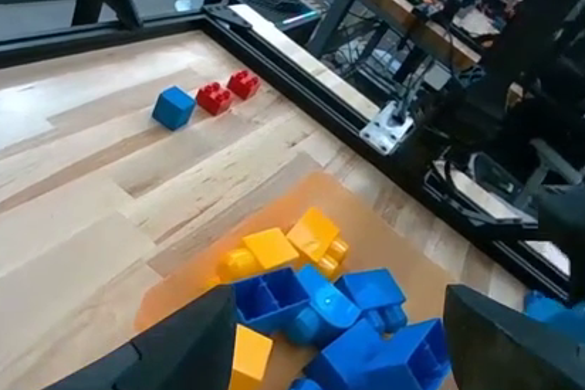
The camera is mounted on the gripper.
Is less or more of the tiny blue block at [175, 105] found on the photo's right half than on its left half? less
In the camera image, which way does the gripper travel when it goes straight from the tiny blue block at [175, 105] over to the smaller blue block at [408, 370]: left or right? right
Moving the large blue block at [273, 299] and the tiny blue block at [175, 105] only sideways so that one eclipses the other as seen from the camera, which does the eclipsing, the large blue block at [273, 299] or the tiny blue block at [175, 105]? the large blue block
